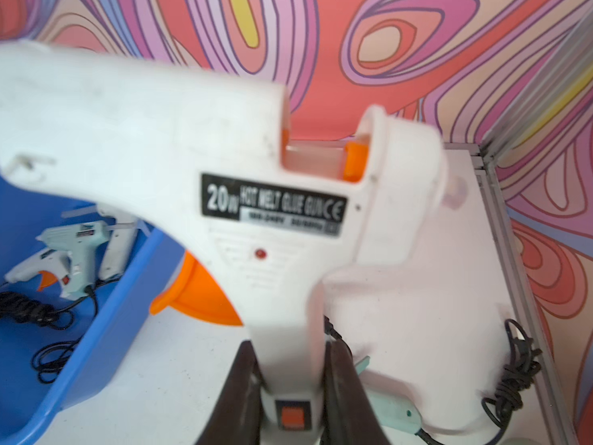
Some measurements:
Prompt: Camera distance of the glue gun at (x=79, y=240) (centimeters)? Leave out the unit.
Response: 43.0

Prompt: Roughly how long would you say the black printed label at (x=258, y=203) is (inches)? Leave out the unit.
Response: 1.1

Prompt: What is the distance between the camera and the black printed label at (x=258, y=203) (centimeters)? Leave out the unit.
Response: 5.1

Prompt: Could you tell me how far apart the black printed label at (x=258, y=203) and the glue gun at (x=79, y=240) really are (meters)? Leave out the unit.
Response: 0.512

